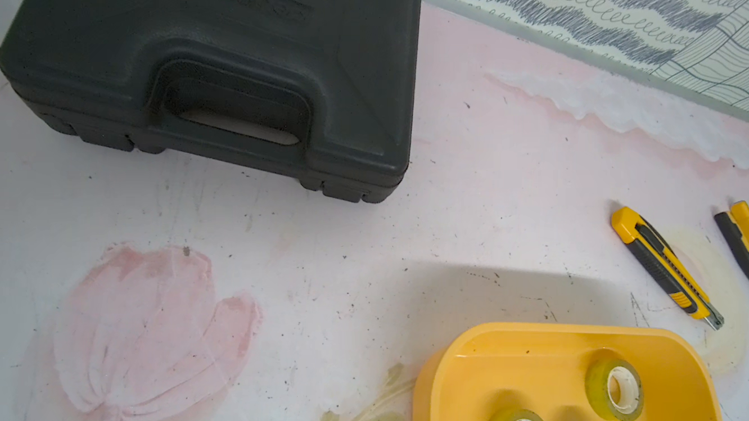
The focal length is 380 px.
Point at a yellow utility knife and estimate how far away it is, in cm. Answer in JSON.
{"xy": [640, 237], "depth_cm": 38.4}
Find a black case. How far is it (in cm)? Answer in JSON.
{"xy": [251, 19], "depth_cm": 24.7}
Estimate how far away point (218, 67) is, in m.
0.24
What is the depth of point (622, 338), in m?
0.29
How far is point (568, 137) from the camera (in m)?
0.41
